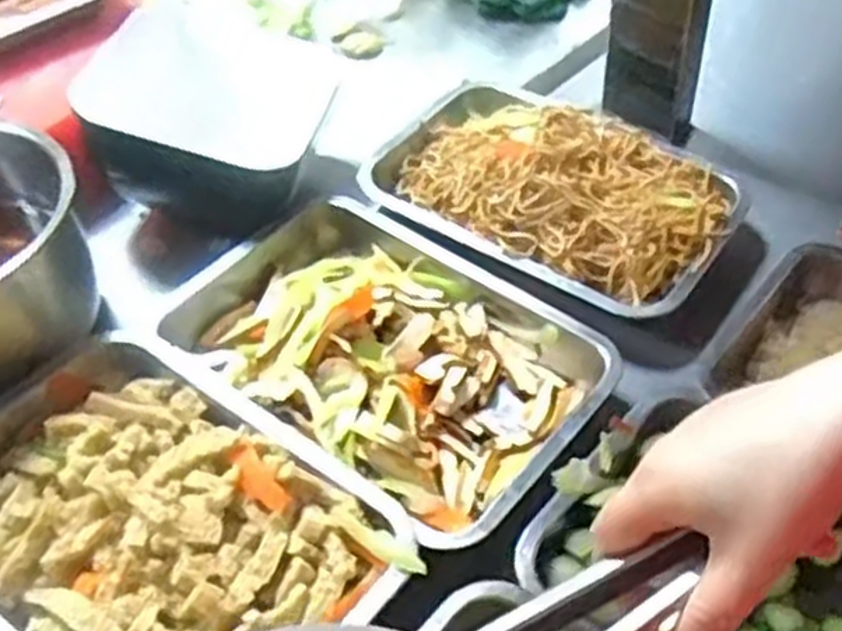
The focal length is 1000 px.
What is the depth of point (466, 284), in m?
0.697
